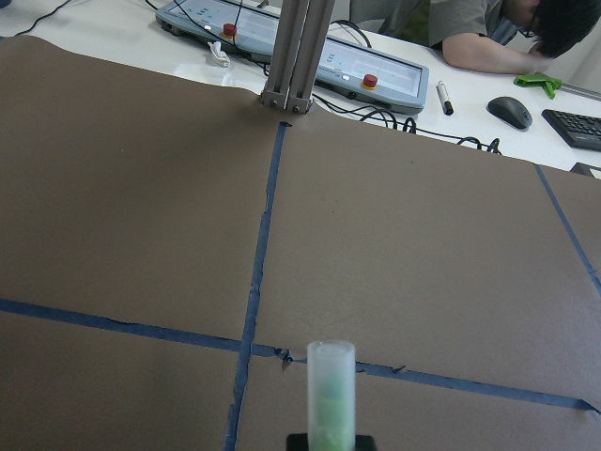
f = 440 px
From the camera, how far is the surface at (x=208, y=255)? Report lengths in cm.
Approx. 41.2 cm.
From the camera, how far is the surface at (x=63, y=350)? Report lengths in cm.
Approx. 31.9 cm.
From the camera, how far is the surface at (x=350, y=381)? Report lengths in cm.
Approx. 14.6 cm.
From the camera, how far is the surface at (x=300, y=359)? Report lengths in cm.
Approx. 35.8 cm.
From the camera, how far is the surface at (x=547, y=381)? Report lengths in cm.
Approx. 39.9 cm.
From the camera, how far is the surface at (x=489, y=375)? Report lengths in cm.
Approx. 39.1 cm.
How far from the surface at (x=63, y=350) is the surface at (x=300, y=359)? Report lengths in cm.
Approx. 17.8 cm.
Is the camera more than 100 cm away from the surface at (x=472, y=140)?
No.
